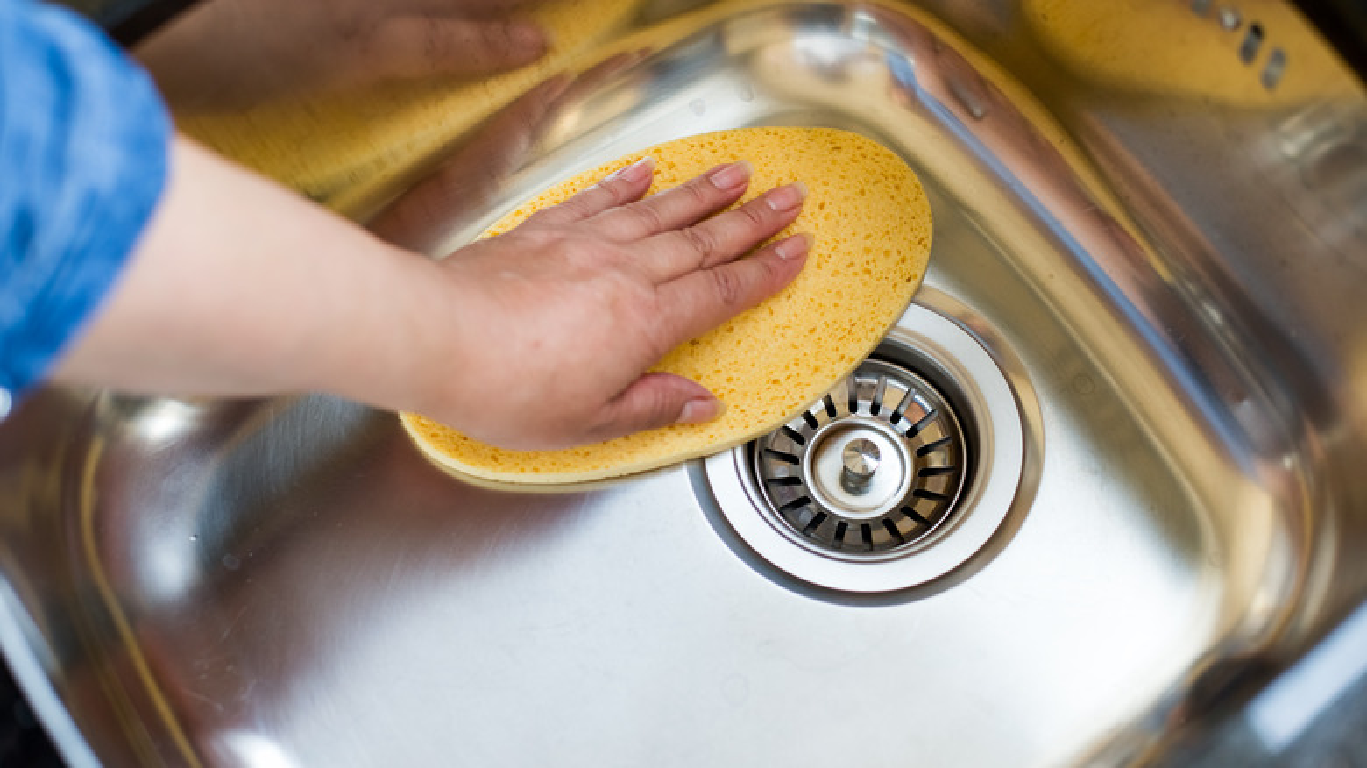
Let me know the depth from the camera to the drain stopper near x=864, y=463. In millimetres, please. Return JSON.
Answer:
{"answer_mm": 513}
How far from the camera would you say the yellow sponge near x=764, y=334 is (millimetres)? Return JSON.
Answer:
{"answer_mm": 516}
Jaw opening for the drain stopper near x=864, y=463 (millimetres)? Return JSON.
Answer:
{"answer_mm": 68}
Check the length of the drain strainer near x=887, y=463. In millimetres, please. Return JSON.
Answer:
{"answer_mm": 109}
